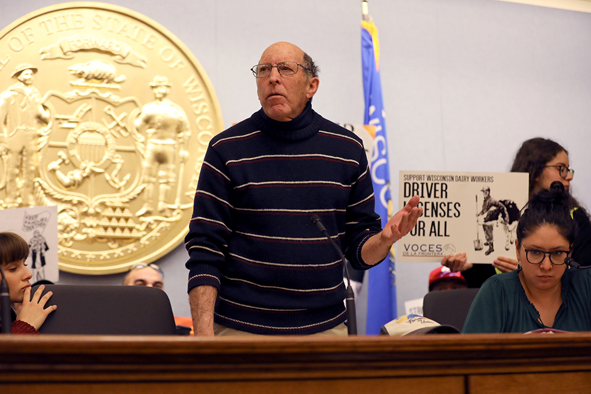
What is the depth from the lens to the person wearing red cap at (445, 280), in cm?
606.9
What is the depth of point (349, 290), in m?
4.482
